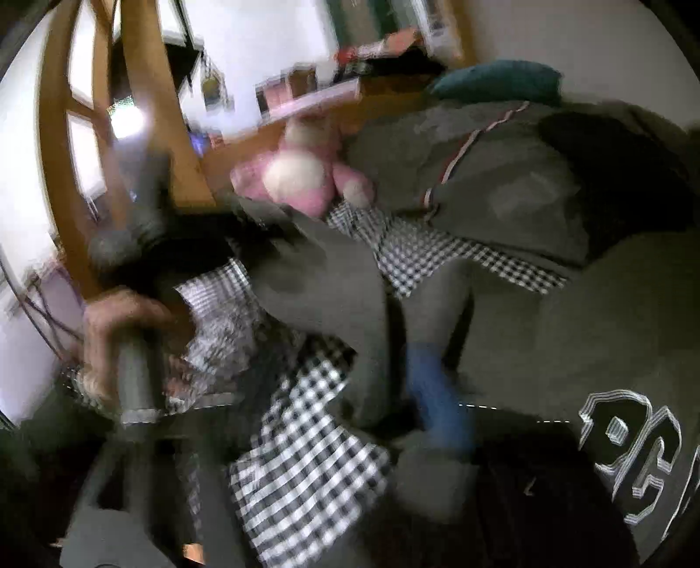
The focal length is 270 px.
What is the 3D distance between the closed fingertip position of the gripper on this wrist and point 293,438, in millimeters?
124

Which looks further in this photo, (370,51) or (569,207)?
(370,51)

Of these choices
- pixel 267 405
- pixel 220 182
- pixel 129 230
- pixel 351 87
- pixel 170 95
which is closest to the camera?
pixel 129 230

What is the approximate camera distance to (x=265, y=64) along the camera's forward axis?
1.30 meters

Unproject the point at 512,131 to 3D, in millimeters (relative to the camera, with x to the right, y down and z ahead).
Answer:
(311, -289, 383)

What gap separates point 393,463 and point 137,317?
190 millimetres

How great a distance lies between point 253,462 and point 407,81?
1.07m

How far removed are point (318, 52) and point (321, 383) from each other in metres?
2.06

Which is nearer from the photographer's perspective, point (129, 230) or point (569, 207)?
point (129, 230)

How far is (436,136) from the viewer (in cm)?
45.6

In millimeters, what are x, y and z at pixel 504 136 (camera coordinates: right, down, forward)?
(286, -270, 380)

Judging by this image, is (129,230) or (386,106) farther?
(386,106)

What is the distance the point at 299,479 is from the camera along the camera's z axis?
0.546 feet

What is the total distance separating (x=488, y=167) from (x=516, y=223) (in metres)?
0.11

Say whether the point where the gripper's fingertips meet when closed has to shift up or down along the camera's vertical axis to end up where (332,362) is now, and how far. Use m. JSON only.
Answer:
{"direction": "down", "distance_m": 0.040}

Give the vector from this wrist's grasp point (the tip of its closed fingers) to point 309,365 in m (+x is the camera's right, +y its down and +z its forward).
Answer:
(-0.039, 0.044, 0.128)

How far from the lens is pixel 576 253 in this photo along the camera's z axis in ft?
0.80

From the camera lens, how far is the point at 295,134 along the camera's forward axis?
48.7cm

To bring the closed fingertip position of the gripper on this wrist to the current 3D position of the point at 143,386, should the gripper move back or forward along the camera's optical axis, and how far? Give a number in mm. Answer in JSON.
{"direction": "back", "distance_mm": 29}

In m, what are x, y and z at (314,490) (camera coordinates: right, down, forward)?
(-0.025, 0.153, 0.158)

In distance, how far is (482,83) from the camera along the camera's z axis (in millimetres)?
511

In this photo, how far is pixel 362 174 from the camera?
1.715 feet

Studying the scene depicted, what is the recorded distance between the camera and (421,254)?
38.3 cm

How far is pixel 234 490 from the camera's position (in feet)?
0.52

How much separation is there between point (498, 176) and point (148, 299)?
0.43 meters

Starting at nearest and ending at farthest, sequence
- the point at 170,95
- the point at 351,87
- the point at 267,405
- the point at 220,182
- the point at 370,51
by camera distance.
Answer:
the point at 267,405 → the point at 170,95 → the point at 220,182 → the point at 351,87 → the point at 370,51

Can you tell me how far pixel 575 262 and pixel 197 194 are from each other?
0.66 m
